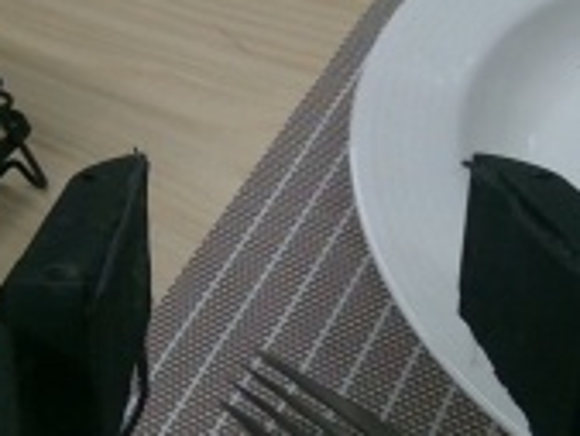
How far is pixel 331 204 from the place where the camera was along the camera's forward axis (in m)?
0.245

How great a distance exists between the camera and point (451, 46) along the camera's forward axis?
0.232m

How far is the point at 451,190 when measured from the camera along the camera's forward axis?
20.5 centimetres

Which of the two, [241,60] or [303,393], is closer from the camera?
[303,393]

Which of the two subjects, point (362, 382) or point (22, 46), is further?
point (22, 46)

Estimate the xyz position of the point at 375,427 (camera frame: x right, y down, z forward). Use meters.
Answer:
(0.021, 0.053, 0.196)

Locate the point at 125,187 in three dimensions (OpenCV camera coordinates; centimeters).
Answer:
(-2.0, -0.4, 8.9)

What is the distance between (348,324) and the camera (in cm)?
22.0

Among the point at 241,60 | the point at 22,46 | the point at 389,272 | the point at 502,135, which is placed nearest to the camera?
the point at 389,272

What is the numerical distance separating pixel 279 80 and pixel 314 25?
0.032 m

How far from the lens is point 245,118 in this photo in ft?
0.891

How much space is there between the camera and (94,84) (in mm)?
294

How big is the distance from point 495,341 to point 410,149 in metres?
0.125

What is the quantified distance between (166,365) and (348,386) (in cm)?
5.3

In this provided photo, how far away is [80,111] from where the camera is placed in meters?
0.286

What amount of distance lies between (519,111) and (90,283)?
0.195 m

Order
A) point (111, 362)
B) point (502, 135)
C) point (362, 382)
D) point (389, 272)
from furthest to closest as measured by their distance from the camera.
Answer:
point (502, 135) > point (362, 382) > point (389, 272) > point (111, 362)

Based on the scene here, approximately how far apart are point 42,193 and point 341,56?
4.80 inches

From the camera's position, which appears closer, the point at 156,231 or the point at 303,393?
the point at 303,393

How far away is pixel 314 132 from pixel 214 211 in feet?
0.149

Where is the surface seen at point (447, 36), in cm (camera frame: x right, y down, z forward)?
(4.9, -5.7, 23.3)

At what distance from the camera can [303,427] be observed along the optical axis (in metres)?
0.203

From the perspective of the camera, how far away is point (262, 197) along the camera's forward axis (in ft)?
0.819
